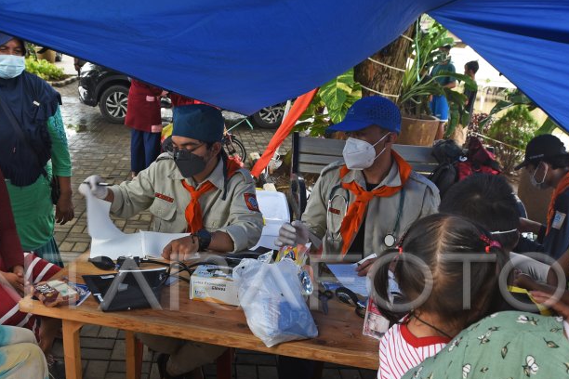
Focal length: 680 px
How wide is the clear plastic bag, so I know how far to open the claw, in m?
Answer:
0.19
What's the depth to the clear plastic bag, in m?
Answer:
1.43
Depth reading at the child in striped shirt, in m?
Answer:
1.05
